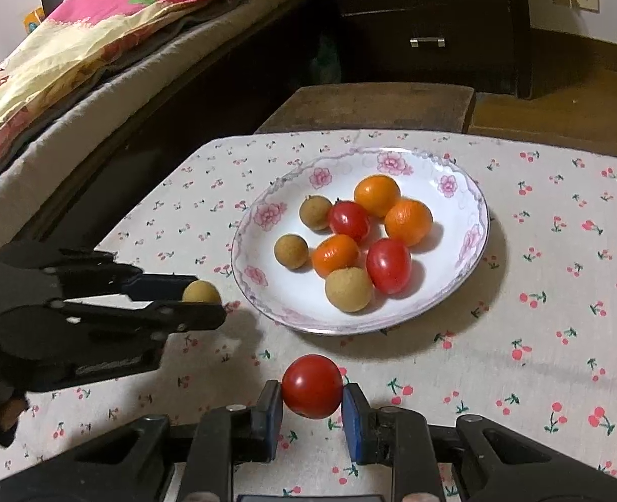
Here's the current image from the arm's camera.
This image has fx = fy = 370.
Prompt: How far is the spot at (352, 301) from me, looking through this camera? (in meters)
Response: Roughly 0.228 m.

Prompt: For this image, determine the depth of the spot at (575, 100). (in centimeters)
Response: About 81.2 cm from the camera.

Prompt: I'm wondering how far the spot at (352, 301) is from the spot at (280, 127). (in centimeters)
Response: Straight line: 34.3 cm.

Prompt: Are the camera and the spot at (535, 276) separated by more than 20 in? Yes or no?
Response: no

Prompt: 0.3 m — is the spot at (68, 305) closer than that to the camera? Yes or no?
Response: yes

